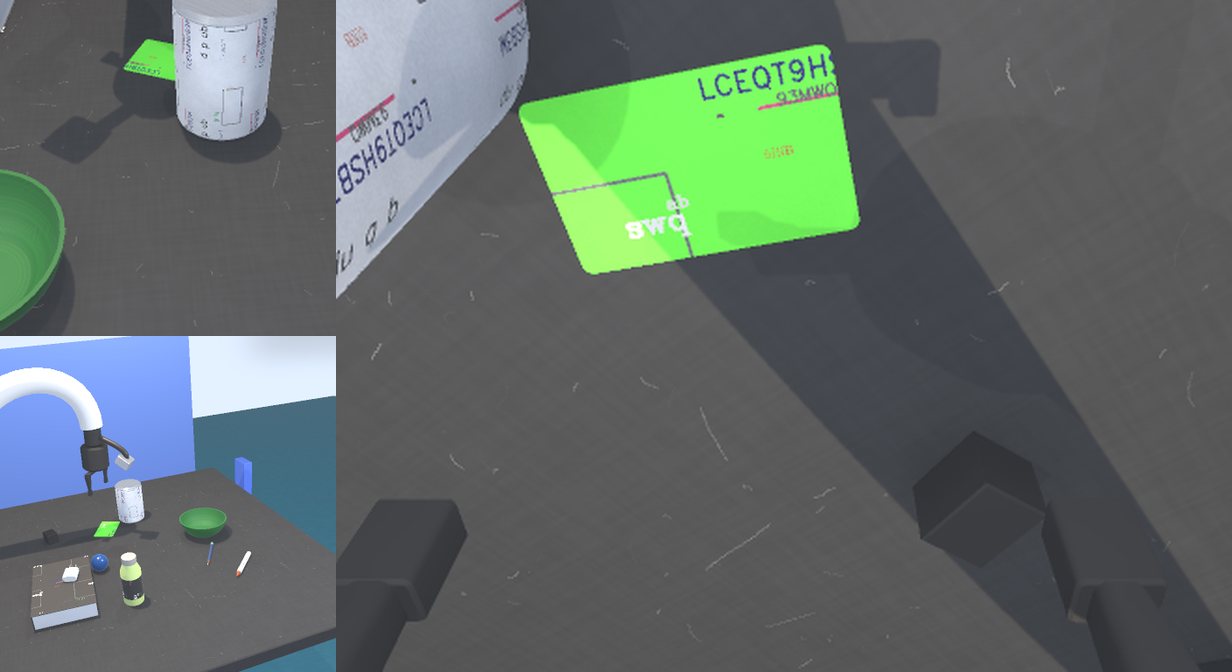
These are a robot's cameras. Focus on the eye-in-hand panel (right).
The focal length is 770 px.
What distance is the point at x=759, y=489 from the camera at? Reply in plain English. The estimated depth of the point at x=759, y=489 from the camera is 11.6 inches.
Give the depth of the block @ x=979, y=500 relative to the camera. Reply in plain English. From where the picture was taken, the block @ x=979, y=500 is about 10.1 inches away.
The point at x=562, y=432 to the card @ x=699, y=159, how far? Reply in plain English. A string stretched from the point at x=562, y=432 to the card @ x=699, y=159 would measure 4.7 inches.
What is the distance between the point at x=701, y=146 and the block @ x=979, y=500, measured point to point? Reply in plain English. Between the point at x=701, y=146 and the block @ x=979, y=500, the distance is 5.8 inches.
